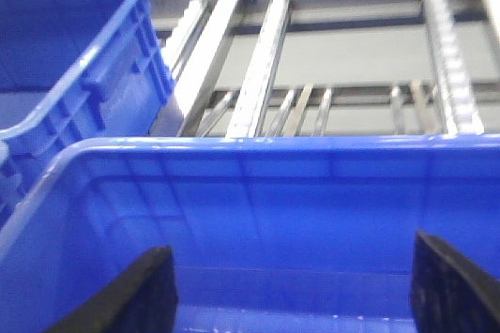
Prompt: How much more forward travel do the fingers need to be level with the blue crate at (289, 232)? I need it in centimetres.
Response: 25.4

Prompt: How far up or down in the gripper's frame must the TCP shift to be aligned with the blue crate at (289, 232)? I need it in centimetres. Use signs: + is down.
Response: 13.9

